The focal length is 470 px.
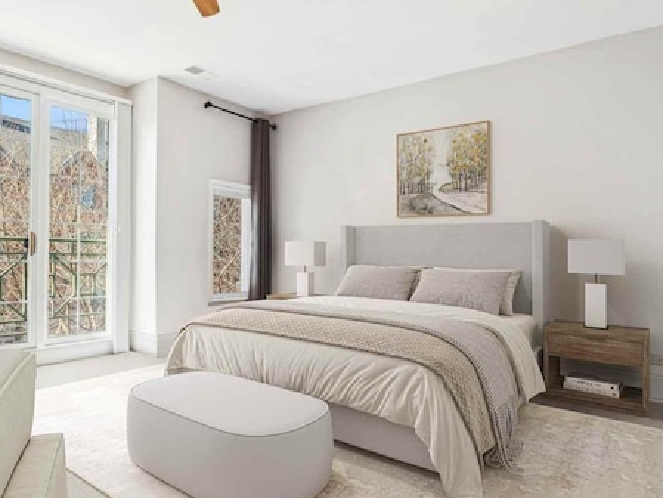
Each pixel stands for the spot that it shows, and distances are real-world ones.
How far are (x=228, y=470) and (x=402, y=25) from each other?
316 cm

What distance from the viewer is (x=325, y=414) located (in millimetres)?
1997

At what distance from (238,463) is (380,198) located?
3464 mm

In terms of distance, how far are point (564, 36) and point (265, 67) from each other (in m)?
2.41

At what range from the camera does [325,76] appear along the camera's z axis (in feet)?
14.7

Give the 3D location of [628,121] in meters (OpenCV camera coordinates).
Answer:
(2.19, -0.94, 3.70)

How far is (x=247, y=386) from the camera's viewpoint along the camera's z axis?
2.25 meters

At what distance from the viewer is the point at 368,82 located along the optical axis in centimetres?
462

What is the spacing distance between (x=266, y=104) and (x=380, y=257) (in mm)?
2219

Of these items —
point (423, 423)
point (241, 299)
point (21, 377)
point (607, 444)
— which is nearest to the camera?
point (21, 377)

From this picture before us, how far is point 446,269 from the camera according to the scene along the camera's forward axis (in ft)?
13.2

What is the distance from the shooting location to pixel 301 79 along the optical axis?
179 inches

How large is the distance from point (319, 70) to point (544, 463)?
3.52 meters

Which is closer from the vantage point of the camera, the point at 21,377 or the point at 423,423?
the point at 21,377

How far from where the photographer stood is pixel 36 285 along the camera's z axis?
397 cm

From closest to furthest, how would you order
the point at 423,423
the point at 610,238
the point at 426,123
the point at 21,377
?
the point at 21,377 < the point at 423,423 < the point at 610,238 < the point at 426,123

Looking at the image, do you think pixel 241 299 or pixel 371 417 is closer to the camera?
pixel 371 417

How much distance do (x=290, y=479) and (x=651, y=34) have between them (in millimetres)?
3939

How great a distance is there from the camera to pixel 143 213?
4.60 m

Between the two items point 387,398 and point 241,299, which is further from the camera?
point 241,299

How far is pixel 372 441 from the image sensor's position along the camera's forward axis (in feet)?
7.57

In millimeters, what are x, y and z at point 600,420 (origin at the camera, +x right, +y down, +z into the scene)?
(1674, 1077, 3046)

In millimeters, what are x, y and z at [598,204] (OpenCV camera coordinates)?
(2044, -335, 3796)
